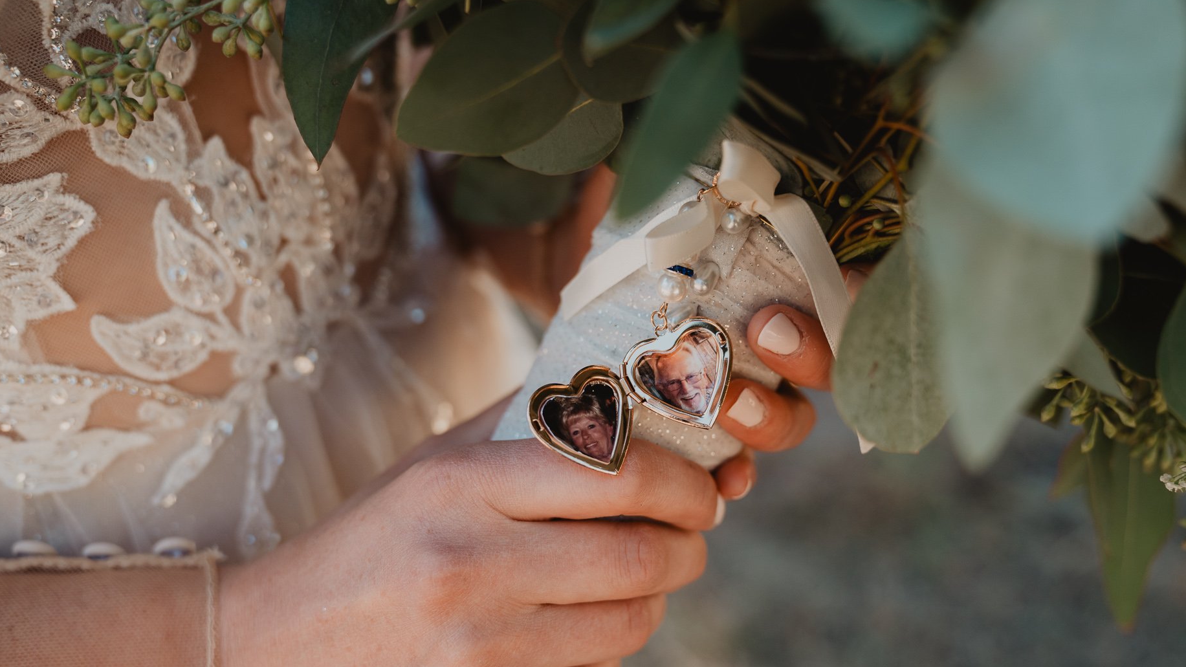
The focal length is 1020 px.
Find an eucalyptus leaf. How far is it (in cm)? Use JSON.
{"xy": [995, 306], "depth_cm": 17.0}
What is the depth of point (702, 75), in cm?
18.5
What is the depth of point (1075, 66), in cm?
15.7
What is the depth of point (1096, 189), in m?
0.15
